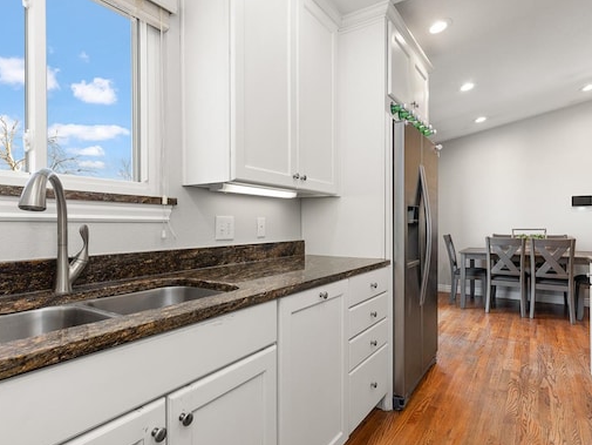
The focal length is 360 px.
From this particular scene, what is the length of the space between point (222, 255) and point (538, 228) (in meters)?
5.34

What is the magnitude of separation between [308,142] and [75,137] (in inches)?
43.9

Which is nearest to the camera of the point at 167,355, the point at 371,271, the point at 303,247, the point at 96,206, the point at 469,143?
the point at 167,355

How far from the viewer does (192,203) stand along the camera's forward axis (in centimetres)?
181

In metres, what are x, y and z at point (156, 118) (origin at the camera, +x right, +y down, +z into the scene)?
(-0.63, -0.48, 1.69)

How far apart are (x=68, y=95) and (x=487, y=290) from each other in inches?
191

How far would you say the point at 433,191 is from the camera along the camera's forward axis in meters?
2.73

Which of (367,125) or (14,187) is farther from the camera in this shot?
(367,125)

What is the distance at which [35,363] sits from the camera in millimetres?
666

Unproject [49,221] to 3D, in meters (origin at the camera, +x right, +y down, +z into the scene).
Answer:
(-0.85, 0.00, 1.30)

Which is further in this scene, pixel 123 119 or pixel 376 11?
pixel 376 11

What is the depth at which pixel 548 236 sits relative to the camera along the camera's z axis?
5137 millimetres

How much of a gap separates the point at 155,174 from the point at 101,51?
550 mm

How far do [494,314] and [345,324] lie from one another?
3649mm

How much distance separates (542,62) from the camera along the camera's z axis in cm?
358

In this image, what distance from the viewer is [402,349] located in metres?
2.21

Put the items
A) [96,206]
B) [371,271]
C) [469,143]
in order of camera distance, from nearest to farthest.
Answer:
1. [96,206]
2. [371,271]
3. [469,143]

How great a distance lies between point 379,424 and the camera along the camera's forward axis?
80.0 inches

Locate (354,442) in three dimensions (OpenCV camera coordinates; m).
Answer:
(0.31, 1.14, 1.86)

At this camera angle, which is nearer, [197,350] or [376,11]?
[197,350]

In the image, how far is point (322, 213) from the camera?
8.05 ft

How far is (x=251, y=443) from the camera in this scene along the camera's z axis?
3.79 ft

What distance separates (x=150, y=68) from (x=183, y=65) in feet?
0.50
